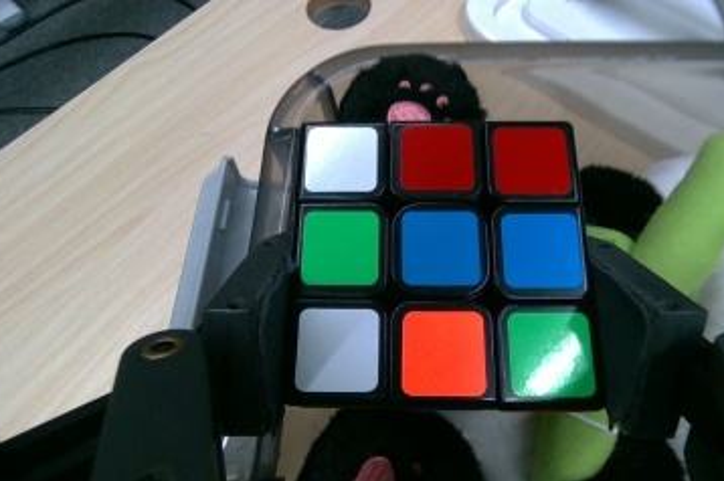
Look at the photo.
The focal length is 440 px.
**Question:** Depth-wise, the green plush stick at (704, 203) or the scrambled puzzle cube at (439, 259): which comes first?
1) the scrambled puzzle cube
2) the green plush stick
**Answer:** 1)

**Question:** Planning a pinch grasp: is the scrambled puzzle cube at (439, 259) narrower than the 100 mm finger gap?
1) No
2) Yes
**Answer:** 2)

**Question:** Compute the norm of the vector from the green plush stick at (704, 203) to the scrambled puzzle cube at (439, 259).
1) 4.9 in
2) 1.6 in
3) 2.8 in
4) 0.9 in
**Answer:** 3)

